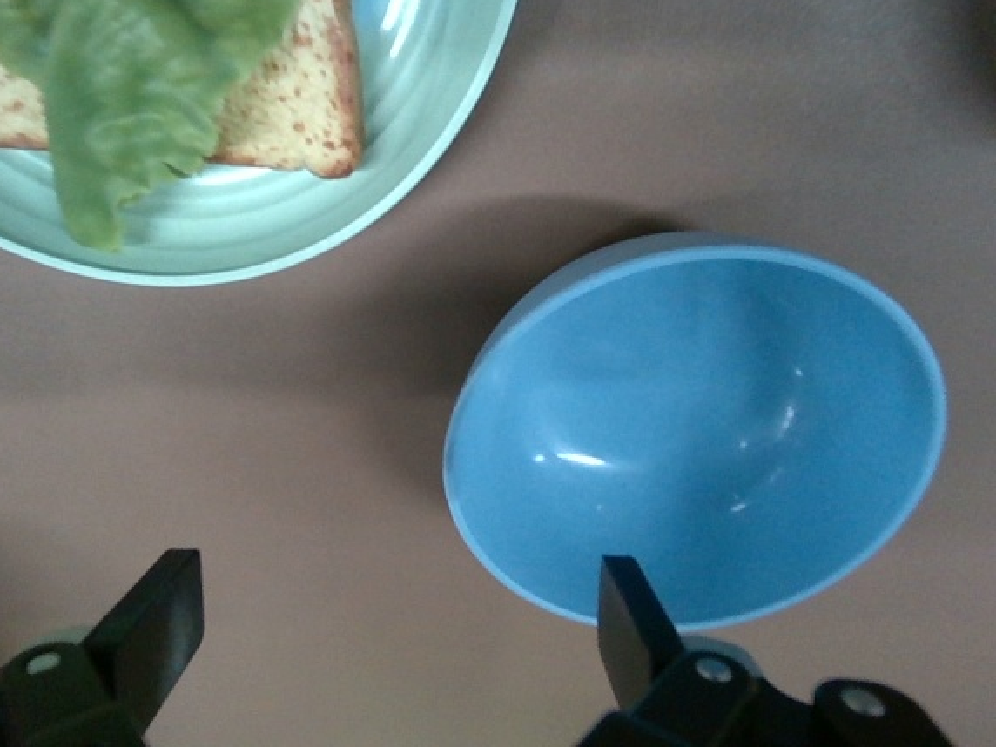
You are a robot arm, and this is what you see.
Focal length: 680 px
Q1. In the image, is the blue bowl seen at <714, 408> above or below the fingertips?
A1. In the image, the blue bowl seen at <714, 408> is above the fingertips.

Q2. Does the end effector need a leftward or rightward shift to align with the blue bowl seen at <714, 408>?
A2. I'd say right.

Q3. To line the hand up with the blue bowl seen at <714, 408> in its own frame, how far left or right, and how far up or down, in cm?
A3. It's 10.6 cm right and 3.0 cm up in the gripper's frame.

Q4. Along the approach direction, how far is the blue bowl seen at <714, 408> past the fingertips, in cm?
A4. Around 7.7 cm forward.

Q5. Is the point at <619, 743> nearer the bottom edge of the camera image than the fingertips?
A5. Yes.

